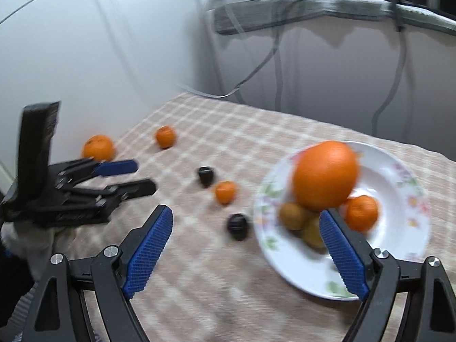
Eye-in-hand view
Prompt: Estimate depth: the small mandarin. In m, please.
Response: 0.238 m

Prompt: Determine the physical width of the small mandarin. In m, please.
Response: 0.027 m

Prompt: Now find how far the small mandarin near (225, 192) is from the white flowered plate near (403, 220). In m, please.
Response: 0.198 m

